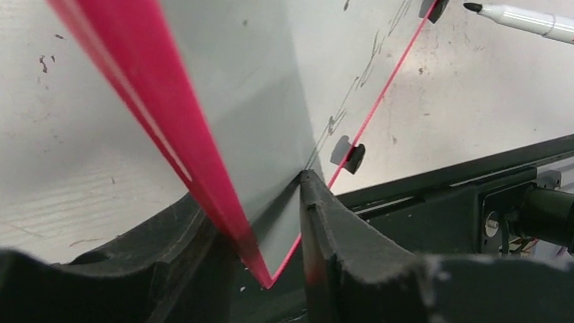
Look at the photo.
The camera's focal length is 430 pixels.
The marker at pixel (573, 31), left or right of the fingertips, and how much, in mm? Answer: Right: 123 millimeters.
Is the gripper going to be short of the marker at pixel (573, 31) even after moving 90 millimeters in the direction it points? Answer: No.
